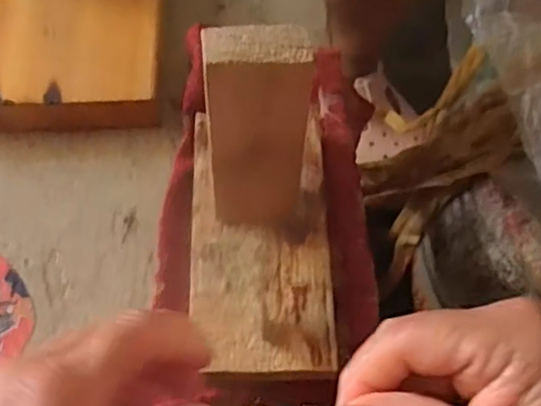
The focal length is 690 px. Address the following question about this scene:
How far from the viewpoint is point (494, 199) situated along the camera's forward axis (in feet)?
2.072

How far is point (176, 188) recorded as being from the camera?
38.1cm

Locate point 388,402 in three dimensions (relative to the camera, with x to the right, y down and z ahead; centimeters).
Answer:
(3.8, 6.4, 22.3)

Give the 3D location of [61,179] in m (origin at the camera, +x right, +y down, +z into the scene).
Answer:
(-0.122, -0.014, 0.398)

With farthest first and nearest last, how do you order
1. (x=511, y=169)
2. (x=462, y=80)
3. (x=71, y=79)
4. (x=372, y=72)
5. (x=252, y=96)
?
(x=372, y=72) → (x=462, y=80) → (x=511, y=169) → (x=71, y=79) → (x=252, y=96)

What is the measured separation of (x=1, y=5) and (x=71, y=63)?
0.069 m

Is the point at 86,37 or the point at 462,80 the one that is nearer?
the point at 86,37

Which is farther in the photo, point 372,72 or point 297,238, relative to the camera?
point 372,72

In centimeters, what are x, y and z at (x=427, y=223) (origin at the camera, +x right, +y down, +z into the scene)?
(15.8, 2.1, 69.7)

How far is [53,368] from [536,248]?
0.481 m

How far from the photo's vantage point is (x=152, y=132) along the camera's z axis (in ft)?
1.344

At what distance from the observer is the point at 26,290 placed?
363mm

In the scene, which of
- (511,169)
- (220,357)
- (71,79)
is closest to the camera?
(220,357)

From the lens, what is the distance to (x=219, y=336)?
330mm

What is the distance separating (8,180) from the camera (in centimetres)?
39.6

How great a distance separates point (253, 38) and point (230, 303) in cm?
13.3

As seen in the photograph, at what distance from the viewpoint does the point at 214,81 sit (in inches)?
10.53

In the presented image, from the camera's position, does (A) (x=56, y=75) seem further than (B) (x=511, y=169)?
No

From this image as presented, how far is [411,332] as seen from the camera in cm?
22.5

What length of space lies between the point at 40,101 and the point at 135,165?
65 millimetres

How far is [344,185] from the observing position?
15.36 inches

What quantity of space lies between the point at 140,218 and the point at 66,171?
5.6 centimetres

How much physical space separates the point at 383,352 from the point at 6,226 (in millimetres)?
242
